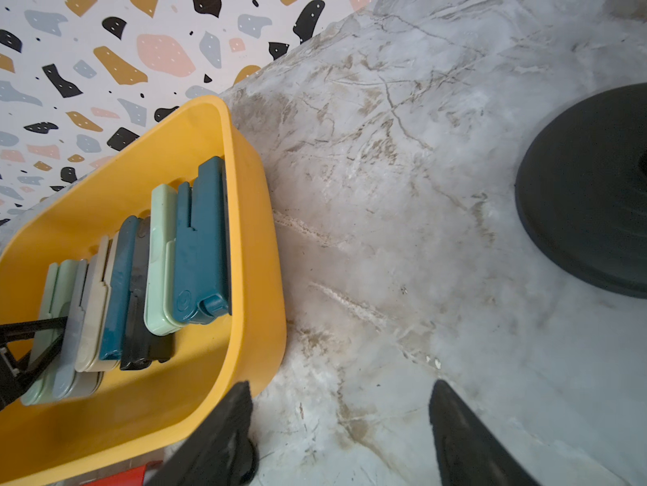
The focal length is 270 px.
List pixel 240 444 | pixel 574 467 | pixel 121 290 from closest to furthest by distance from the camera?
1. pixel 240 444
2. pixel 574 467
3. pixel 121 290

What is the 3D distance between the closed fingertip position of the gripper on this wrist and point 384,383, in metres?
0.09

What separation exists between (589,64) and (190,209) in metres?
0.34

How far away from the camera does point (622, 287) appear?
0.414 feet

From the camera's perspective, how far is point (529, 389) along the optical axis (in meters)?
0.14

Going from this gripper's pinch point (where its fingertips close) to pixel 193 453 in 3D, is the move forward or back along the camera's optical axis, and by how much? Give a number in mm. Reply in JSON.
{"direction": "back", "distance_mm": 29}

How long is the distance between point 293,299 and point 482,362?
0.453 ft

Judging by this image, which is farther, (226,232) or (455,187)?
(226,232)

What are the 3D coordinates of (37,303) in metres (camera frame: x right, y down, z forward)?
(-0.341, 0.068, 0.349)

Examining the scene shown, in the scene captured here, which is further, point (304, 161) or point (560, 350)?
point (304, 161)

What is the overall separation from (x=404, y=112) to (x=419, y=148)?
3.8 centimetres

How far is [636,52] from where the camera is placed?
0.525 ft

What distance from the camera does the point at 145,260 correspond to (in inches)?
10.96

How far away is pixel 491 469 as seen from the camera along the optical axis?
0.06m

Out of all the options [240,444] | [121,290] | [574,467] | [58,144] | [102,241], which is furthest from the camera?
[58,144]

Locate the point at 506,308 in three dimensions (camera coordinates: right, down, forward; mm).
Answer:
(108, 35, 153)

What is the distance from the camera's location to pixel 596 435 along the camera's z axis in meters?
0.12

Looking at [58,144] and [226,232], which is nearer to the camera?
[226,232]

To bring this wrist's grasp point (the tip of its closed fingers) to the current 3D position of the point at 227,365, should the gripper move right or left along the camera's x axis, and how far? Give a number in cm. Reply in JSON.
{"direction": "left", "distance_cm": 5.6}

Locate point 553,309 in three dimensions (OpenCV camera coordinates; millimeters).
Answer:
(128, 34, 143)

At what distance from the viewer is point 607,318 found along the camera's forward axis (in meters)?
0.13

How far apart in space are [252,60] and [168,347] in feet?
1.11

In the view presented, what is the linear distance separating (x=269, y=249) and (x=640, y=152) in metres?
0.23

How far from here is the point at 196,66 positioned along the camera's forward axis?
0.37 m

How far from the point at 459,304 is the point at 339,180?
134mm

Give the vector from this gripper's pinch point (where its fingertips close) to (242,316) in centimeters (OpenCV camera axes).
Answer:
(-5.0, -1.3, 5.3)

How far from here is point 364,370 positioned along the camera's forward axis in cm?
18.0
